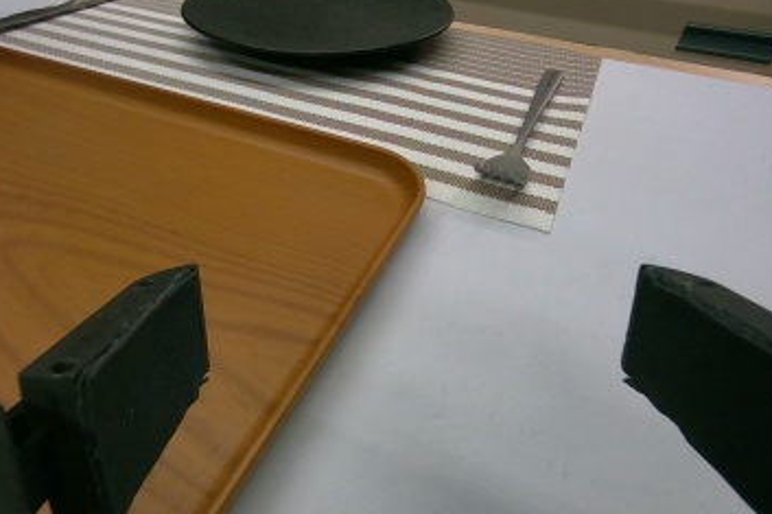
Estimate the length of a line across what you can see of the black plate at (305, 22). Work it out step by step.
Real size ≈ 18.7 cm
Edge pixels: (189, 22), (449, 22)
Size in the image = 449 − 189 = 260 px
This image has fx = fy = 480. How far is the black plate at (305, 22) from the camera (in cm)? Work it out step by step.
Depth = focal length × real size ÷ size in the image = 480 × 18.7 ÷ 260 = 34.5 cm
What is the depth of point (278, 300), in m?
0.170
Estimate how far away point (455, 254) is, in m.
0.197
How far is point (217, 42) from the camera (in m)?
0.361
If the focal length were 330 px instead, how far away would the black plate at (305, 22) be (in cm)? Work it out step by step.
Depth = focal length × real size ÷ size in the image = 330 × 18.7 ÷ 260 = 23.7 cm
